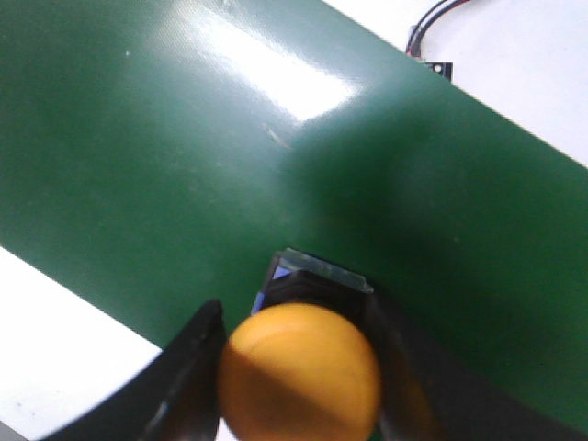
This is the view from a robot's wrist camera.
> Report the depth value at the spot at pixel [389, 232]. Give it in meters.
0.172 m
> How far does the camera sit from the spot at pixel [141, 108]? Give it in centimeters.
17.7 cm
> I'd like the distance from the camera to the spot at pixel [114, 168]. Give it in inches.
7.2 in
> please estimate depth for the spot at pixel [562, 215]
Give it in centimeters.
16.4 cm
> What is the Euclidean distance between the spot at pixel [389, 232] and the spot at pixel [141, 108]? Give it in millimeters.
107 mm
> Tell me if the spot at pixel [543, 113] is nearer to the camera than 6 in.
no
